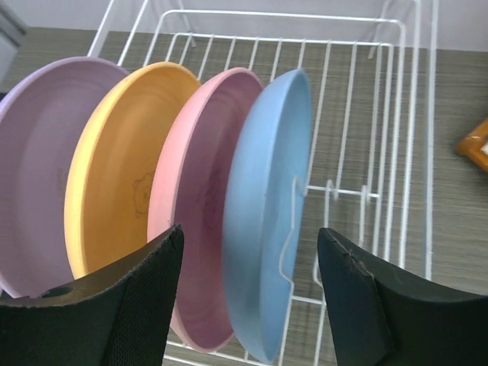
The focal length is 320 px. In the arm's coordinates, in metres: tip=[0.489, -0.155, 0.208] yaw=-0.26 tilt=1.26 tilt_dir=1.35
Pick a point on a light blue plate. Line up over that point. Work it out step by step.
Light blue plate: at (273, 146)
Going straight down, the gripper lands at: (253, 235)
Error right in the picture ≈ 0.011 m
Error up in the picture ≈ 0.037 m
Picture right, in the arm's axes = (cos(yaw), sin(yaw)) = (cos(-0.26), sin(-0.26)) = (0.966, -0.257)
Picture up, in the arm's axes = (-sin(yaw), cos(yaw)) = (0.257, 0.966)
Move = error right × picture right + error up × picture up = 0.011 × (0.966, -0.257) + 0.037 × (0.257, 0.966) = (0.020, 0.033) m
Target = tip + move = (0.489, -0.155) + (0.020, 0.033) = (0.509, -0.122) m
Distance to move = √(0.020² + 0.033²) = 0.039 m
Lined up before the move (within 0.02 m)? 0.039 ≥ 0.02, so no
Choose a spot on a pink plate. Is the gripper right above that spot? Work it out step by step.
Pink plate: at (188, 141)
Going straight down, the gripper lands at: (253, 235)
Error right in the picture ≈ -0.030 m
Error up in the picture ≈ 0.044 m
Picture right, in the arm's axes = (cos(yaw), sin(yaw)) = (cos(-0.26), sin(-0.26)) = (0.966, -0.257)
Picture up, in the arm's axes = (-sin(yaw), cos(yaw)) = (0.257, 0.966)
Move = error right × picture right + error up × picture up = -0.030 × (0.966, -0.257) + 0.044 × (0.257, 0.966) = (-0.018, 0.050) m
Target = tip + move = (0.489, -0.155) + (-0.018, 0.050) = (0.471, -0.105) m
Distance to move = √((-0.018)² + 0.050²) = 0.053 m
Lined up (within 0.02 m)? 0.053 ≥ 0.02, so no
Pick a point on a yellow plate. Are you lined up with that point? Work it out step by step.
Yellow plate: at (91, 198)
Going straight down, the gripper lands at: (253, 235)
Error right in the picture ≈ -0.085 m
Error up in the picture ≈ 0.022 m
Picture right, in the arm's axes = (cos(yaw), sin(yaw)) = (cos(-0.26), sin(-0.26)) = (0.966, -0.257)
Picture up, in the arm's axes = (-sin(yaw), cos(yaw)) = (0.257, 0.966)
Move = error right × picture right + error up × picture up = -0.085 × (0.966, -0.257) + 0.022 × (0.257, 0.966) = (-0.076, 0.043) m
Target = tip + move = (0.489, -0.155) + (-0.076, 0.043) = (0.413, -0.112) m
Distance to move = √((-0.076)² + 0.043²) = 0.087 m
Lined up (within 0.02 m)? 0.087 ≥ 0.02, so no
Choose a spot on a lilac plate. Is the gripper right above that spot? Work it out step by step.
Lilac plate: at (45, 111)
Going straight down, the gripper lands at: (253, 235)
Error right in the picture ≈ -0.151 m
Error up in the picture ≈ 0.101 m
Picture right, in the arm's axes = (cos(yaw), sin(yaw)) = (cos(-0.26), sin(-0.26)) = (0.966, -0.257)
Picture up, in the arm's axes = (-sin(yaw), cos(yaw)) = (0.257, 0.966)
Move = error right × picture right + error up × picture up = -0.151 × (0.966, -0.257) + 0.101 × (0.257, 0.966) = (-0.120, 0.136) m
Target = tip + move = (0.489, -0.155) + (-0.120, 0.136) = (0.369, -0.019) m
Distance to move = √((-0.120)² + 0.136²) = 0.181 m
Lined up (within 0.02 m)? 0.181 ≥ 0.02, so no
